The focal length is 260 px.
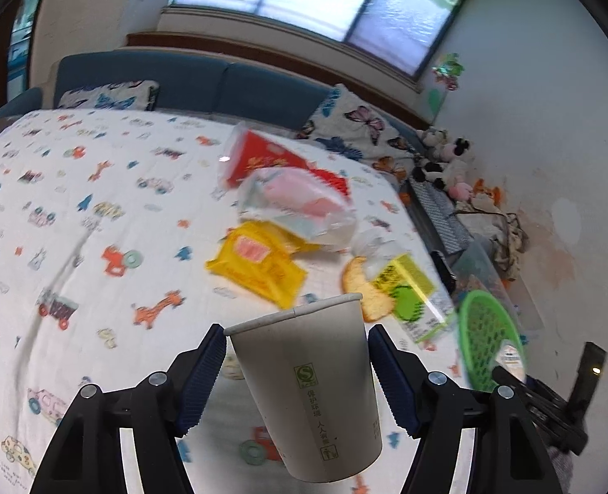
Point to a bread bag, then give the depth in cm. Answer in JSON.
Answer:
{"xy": [392, 288], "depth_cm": 29.1}

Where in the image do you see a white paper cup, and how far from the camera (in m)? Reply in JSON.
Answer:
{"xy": [309, 392], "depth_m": 0.089}

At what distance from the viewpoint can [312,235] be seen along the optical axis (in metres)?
0.250

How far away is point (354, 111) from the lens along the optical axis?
3.508 feet

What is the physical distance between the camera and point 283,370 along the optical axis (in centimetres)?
9.0

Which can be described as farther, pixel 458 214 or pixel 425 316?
pixel 458 214

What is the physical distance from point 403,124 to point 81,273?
1.556 meters

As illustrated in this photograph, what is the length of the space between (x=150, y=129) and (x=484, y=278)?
3.445 ft

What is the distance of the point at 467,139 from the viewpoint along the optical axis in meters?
1.080

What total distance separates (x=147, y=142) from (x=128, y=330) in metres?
0.327

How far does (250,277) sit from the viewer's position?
233 millimetres

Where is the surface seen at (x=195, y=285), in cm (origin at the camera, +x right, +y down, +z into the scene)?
(-10.2, 3.6, 22.6)

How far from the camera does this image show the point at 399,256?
11.63 inches

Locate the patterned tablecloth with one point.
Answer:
[67,213]

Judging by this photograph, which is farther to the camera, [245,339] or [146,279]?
[146,279]

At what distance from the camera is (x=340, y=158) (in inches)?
22.61

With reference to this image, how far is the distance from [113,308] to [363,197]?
44.2 centimetres

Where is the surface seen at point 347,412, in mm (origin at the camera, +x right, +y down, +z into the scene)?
(19, 69, 90)

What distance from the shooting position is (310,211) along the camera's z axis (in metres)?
0.259

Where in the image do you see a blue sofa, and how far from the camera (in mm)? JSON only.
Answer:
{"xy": [213, 84], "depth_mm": 980}

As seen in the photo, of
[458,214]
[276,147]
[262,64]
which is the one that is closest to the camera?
[276,147]
